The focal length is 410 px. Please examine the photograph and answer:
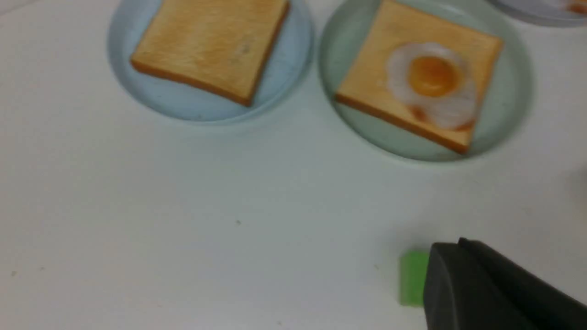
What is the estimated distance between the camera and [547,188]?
0.339m

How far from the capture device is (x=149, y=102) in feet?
1.255

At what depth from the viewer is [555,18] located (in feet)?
1.276

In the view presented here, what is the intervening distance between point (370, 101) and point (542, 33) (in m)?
0.193

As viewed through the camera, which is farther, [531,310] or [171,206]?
[171,206]

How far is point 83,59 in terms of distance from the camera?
1.351ft

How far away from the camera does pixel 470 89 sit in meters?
0.351

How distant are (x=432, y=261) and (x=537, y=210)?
27.0 cm

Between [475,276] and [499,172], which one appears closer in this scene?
[475,276]

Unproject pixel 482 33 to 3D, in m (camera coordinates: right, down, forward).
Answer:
(0.168, -0.123, 0.375)

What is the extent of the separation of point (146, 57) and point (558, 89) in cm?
37.3

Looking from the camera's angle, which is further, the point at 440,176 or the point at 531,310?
the point at 440,176

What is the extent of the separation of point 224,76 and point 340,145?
0.120 m

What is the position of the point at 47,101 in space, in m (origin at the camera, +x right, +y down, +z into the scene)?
(-0.236, -0.066, 0.396)

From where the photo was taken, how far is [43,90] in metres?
0.400

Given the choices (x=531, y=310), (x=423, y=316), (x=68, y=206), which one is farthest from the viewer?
(x=68, y=206)

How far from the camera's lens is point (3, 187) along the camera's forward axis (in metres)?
0.365

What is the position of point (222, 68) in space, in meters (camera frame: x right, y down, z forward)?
(-0.066, -0.092, 0.373)

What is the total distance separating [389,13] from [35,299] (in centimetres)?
38.6

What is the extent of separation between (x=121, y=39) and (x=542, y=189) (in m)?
0.403

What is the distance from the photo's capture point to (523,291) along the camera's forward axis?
0.304ft

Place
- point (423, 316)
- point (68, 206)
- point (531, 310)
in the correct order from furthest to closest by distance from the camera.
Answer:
point (68, 206) > point (423, 316) > point (531, 310)

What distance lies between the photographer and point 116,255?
0.338 meters
